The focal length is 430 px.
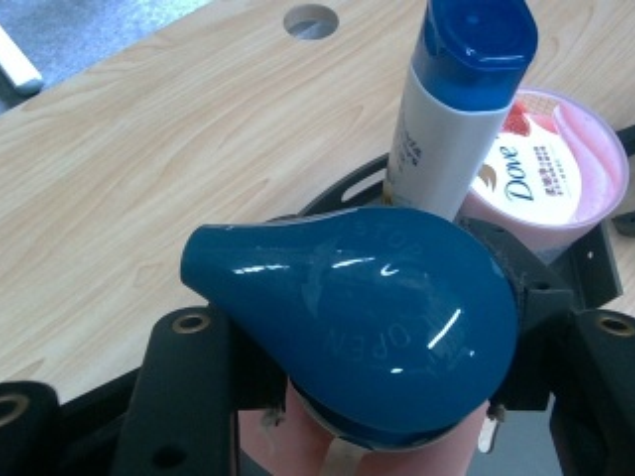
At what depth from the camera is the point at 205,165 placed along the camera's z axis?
1.041 feet

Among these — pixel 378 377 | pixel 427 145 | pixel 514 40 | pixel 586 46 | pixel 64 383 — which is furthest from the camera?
pixel 586 46

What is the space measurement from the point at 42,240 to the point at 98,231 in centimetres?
3.6

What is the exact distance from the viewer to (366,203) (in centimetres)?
29.3

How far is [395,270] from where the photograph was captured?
0.070 metres

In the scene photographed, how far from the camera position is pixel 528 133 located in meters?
0.231

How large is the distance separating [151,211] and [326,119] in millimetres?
145

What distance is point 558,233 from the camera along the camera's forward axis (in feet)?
0.689

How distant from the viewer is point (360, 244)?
7.3cm

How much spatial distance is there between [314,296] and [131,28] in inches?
60.32

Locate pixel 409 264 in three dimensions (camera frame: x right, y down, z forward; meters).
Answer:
(0.015, 0.004, 0.070)

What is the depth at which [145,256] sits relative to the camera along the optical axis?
285 millimetres

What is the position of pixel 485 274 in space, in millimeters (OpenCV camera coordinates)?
(28, 6, 72)

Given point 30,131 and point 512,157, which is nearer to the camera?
point 512,157

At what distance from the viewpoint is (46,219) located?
0.985 feet

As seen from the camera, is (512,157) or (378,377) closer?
(378,377)

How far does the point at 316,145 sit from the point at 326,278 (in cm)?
26.2
